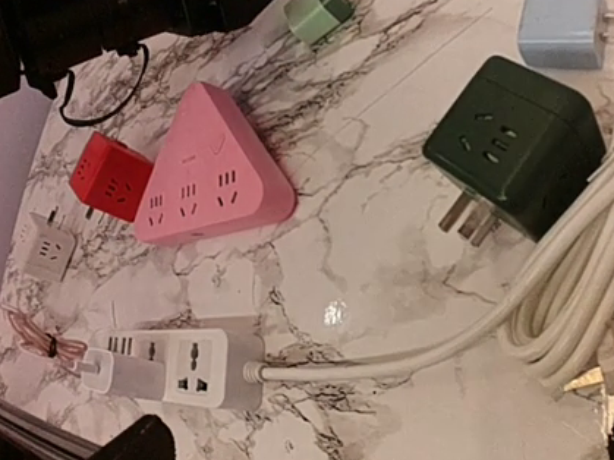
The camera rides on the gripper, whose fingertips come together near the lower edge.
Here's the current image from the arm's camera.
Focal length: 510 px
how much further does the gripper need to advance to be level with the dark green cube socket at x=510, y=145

about 121 millimeters

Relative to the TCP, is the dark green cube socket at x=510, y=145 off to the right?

yes

